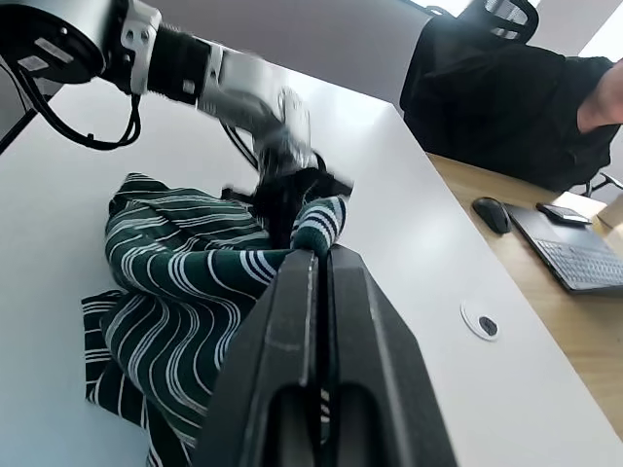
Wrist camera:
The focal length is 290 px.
Work out how long the mouse at (494, 215) is.
(1) 63.0 centimeters
(2) 9.7 centimeters
(3) 33.8 centimeters
(4) 18.1 centimeters
(2)

The laptop at (579, 257) is how far from the mouse at (494, 215)?
(1) 14.7 centimeters
(2) 35.9 centimeters
(3) 22.9 centimeters
(3)

